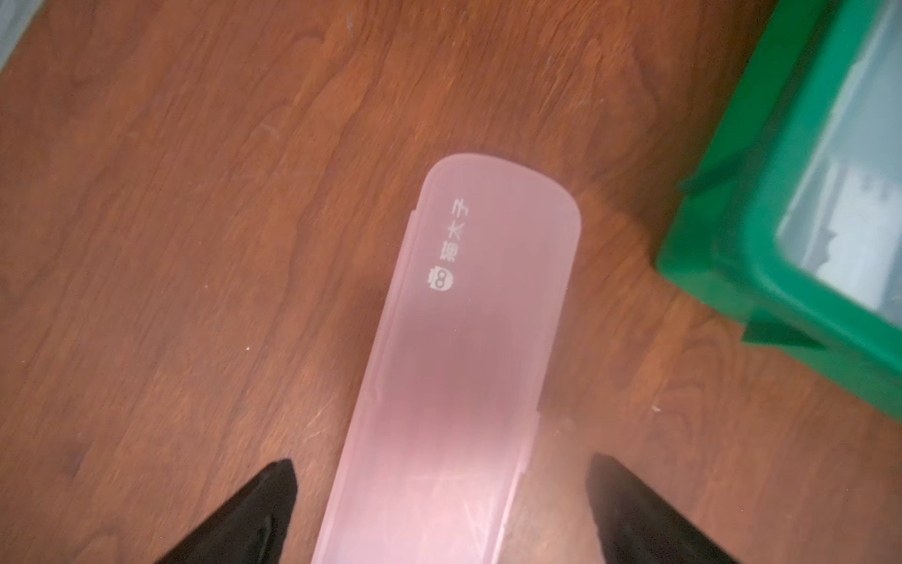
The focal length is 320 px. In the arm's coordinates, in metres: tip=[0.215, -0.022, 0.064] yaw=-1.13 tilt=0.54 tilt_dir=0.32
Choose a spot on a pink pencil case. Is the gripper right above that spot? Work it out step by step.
Pink pencil case: pixel (446, 418)
Going straight down, the gripper lands at: (437, 423)
Gap right in the picture ≈ 0.003 m
Gap up in the picture ≈ 0.002 m
Picture right, in the arm's axes = (cos(yaw), sin(yaw)) = (cos(-1.13), sin(-1.13)) = (0.427, -0.904)
Picture up, in the arm's axes = (-sin(yaw), cos(yaw)) = (0.904, 0.427)
Move = gap right × picture right + gap up × picture up = 0.003 × (0.427, -0.904) + 0.002 × (0.904, 0.427) = (0.003, -0.002) m
New position = tip + move = (0.215, -0.022) + (0.003, -0.002) = (0.218, -0.024) m
Distance to move = √(0.003² + (-0.002)²) = 0.004 m
Lined up (within 0.02 m)? 0.004 < 0.02, so yes
